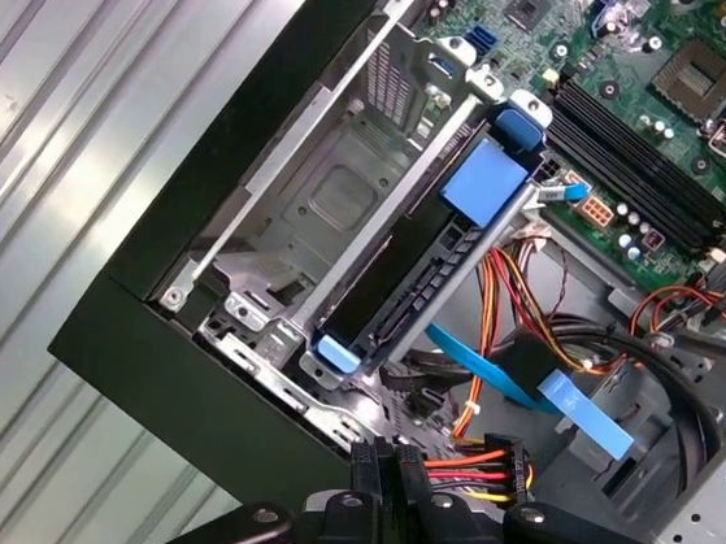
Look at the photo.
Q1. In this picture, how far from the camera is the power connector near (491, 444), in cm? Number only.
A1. 18.0

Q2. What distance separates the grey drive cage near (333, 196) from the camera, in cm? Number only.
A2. 34.5

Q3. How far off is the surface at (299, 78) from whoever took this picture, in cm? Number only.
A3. 17.1

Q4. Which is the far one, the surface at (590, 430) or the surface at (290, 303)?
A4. surface at (290, 303)

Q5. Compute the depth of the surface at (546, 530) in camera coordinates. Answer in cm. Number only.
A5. 10.2

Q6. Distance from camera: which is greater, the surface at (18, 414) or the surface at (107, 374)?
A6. surface at (18, 414)

